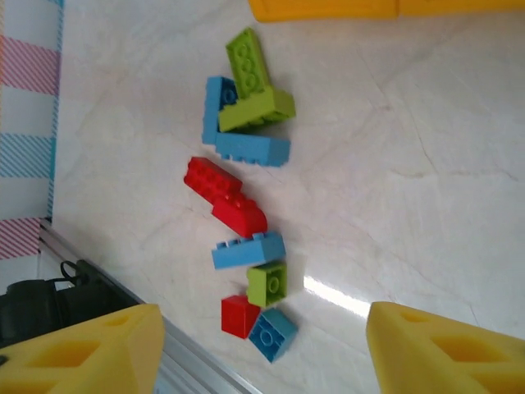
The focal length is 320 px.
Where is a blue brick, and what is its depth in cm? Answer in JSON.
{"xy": [265, 248], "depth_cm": 27.3}
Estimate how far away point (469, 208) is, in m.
0.204
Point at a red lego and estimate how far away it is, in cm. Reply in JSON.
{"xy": [239, 313], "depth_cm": 30.0}
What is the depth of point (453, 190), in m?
0.209
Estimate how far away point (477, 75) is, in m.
0.199
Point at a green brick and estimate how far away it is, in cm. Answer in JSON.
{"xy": [267, 278], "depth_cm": 28.0}
